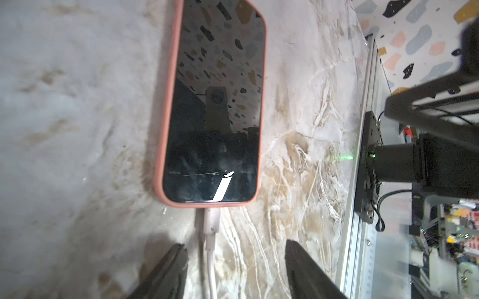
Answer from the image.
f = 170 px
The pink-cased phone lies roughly 0.059m from the fingertips.
